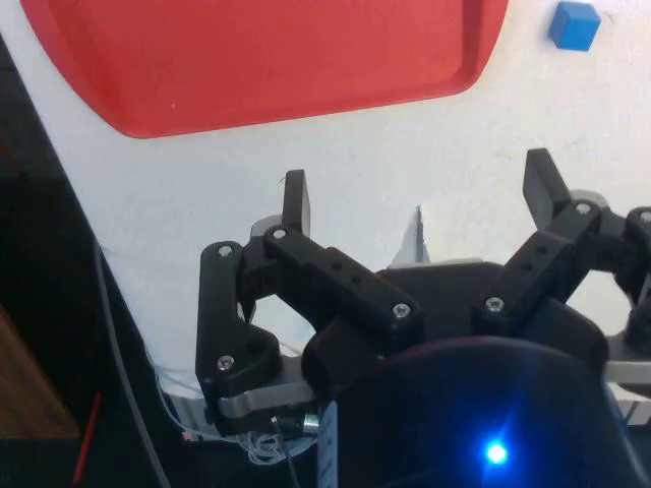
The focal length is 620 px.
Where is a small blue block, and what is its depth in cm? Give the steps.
Location: (576, 24)
Opposite edges: (552, 19), (595, 33)
Size in pixels = √((595 − 552)² + (33 − 19)²) = 45 px
True size ≈ 3.9 cm
Distance from the camera = focal length × true size / size in pixels = 620 × 3.9 / 45 = 53.7 cm
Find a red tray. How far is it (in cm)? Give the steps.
Location: (275, 51)
Opposite edges: (58, 69), (482, 69)
Size in pixels = 482 − 58 = 424 px
True size ≈ 37.1 cm
Distance from the camera = focal length × true size / size in pixels = 620 × 37.1 / 424 = 54.2 cm
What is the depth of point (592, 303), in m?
0.823
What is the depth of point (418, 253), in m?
0.753
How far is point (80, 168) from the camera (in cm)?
65.7
